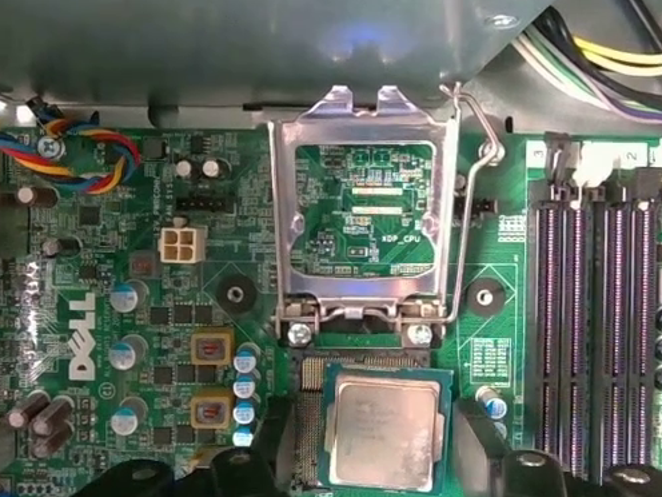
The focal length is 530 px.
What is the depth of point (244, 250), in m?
0.16
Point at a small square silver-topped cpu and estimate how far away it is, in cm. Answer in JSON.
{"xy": [386, 424], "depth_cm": 15.2}
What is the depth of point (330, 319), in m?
0.15
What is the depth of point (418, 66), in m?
0.12
